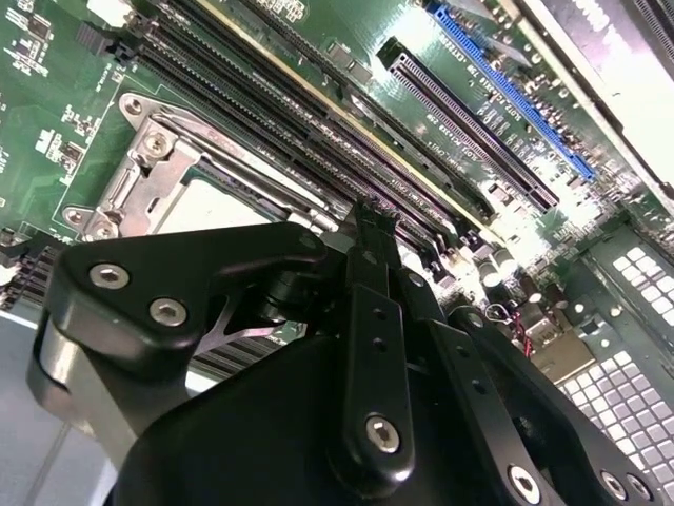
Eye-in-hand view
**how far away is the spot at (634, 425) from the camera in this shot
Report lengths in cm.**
About 16.4 cm

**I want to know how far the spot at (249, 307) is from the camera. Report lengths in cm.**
About 10.8 cm

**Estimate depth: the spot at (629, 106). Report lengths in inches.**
About 3.2 in

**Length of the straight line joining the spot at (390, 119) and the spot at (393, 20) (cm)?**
About 3.1 cm

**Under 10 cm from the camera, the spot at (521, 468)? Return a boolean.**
True

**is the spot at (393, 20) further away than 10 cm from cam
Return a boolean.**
True

